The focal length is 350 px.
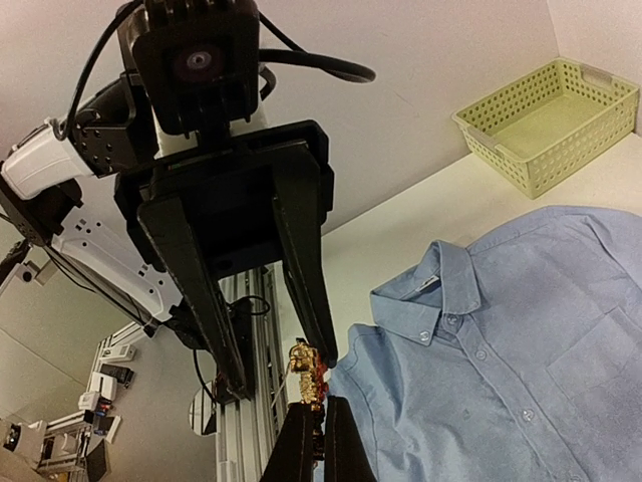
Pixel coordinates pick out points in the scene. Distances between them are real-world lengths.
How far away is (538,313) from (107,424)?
795 mm

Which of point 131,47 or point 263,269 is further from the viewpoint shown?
point 263,269

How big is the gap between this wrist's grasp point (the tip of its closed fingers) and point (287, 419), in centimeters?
1.4

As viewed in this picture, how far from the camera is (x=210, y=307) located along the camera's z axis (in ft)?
0.38

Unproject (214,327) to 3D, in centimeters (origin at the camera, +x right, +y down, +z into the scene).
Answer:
(-3.4, 2.9, 11.2)

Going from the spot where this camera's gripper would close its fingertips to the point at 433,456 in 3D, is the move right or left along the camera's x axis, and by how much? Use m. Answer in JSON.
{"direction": "right", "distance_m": 0.117}

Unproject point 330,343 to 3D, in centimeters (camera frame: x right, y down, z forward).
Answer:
(0.6, 3.5, 11.6)

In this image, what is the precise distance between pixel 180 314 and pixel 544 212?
1.720 feet

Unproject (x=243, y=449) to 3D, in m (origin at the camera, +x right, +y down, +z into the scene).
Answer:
(-0.097, 0.283, 0.407)

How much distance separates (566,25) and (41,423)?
59.70 inches

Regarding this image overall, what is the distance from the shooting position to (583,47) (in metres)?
0.42

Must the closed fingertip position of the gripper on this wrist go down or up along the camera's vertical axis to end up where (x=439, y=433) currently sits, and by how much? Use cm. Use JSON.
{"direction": "down", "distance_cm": 13.6}

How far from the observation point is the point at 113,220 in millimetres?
573

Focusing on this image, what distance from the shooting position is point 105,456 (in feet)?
1.69

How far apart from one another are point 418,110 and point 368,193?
0.574ft

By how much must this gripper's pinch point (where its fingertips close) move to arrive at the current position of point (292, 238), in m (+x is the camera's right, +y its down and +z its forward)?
(-0.007, -0.053, 0.033)

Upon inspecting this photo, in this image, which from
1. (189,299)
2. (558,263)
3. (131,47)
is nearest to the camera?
(131,47)

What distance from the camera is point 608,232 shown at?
1.072 feet

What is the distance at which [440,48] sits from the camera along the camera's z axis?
47.9cm

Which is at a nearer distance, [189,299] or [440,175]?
[189,299]

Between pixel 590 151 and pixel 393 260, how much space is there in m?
0.37

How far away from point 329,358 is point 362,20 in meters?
0.50

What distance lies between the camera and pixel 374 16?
1.435 feet

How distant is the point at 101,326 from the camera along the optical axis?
1226 mm

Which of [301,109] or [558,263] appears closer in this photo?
[558,263]

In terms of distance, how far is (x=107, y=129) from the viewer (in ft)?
0.64

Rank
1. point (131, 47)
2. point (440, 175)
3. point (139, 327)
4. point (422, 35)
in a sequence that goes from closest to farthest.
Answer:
point (131, 47), point (422, 35), point (440, 175), point (139, 327)
